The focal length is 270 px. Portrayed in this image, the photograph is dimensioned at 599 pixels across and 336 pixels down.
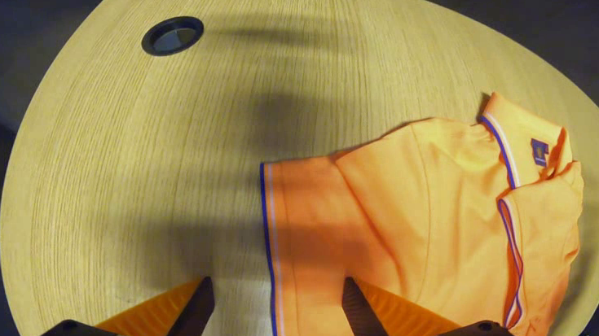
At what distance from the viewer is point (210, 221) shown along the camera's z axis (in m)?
0.153

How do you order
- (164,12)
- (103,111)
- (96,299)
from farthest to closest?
1. (164,12)
2. (103,111)
3. (96,299)

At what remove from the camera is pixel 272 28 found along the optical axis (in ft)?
0.654

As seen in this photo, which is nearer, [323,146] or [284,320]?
[284,320]

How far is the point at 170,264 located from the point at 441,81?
277 mm

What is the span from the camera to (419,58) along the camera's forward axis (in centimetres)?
21.0

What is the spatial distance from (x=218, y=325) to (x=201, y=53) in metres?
0.233

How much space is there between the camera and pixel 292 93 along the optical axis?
184 mm

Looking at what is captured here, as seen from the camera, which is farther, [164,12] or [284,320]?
[164,12]

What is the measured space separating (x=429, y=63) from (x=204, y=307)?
0.936 ft

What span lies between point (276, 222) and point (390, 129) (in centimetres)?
11.2

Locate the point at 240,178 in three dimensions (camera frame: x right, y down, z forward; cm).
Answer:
(-3.8, 0.8, 16.3)

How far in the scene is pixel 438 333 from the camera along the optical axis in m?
0.077

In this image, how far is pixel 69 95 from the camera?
0.521ft

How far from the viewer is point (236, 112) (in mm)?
175

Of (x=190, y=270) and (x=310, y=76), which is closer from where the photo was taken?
(x=190, y=270)

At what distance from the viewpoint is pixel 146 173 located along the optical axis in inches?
6.11

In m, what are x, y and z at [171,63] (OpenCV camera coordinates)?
(-0.103, -0.100, 0.179)

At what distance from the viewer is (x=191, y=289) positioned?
12.6 centimetres

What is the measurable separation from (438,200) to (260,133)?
5.52 inches

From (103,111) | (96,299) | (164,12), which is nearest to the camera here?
(96,299)

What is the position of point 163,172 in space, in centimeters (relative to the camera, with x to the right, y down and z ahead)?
(-9.1, 0.3, 15.7)
